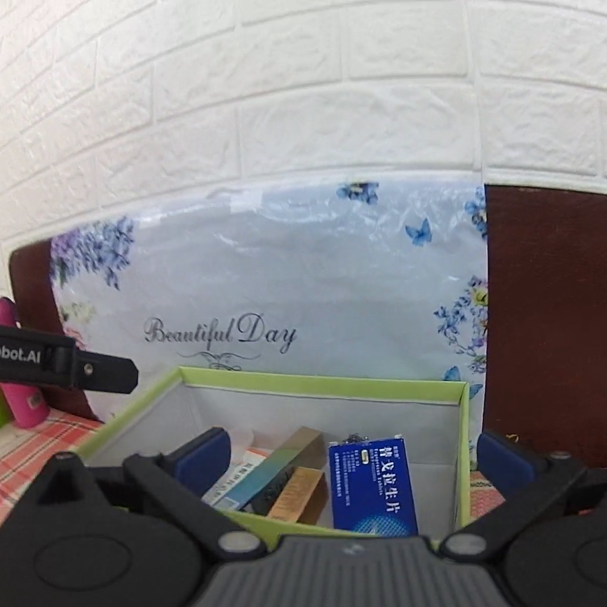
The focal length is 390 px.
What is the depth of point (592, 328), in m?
0.27
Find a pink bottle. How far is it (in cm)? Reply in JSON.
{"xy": [26, 400], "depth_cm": 42.3}
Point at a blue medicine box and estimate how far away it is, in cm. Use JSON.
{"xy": [372, 499], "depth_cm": 24.6}
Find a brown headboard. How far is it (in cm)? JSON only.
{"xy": [598, 299], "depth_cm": 25.9}
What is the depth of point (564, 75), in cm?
22.1
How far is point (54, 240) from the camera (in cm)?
36.9
